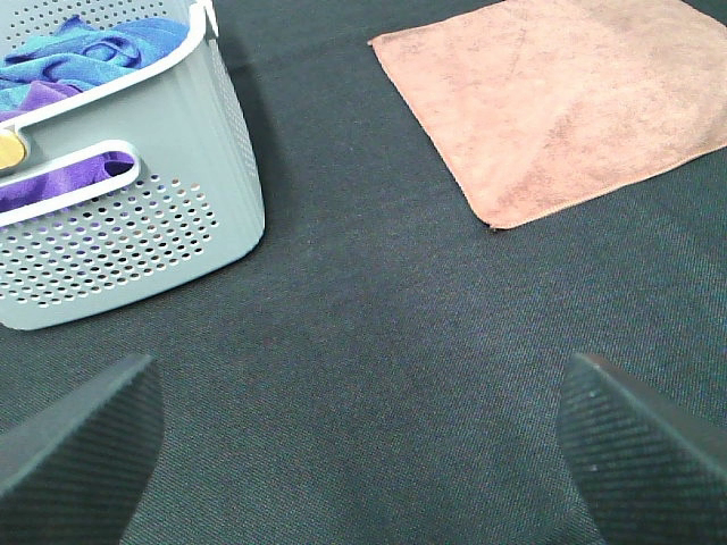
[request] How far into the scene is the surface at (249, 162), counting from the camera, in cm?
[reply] Roughly 48.1 cm.
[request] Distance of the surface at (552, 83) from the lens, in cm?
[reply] Roughly 57.6 cm.
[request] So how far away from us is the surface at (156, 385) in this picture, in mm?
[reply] Roughly 119 mm.
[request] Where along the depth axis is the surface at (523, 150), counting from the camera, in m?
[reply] Roughly 0.519 m.
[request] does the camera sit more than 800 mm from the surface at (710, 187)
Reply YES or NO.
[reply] NO.
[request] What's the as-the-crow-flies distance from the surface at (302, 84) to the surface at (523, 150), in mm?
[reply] Roughly 268 mm.
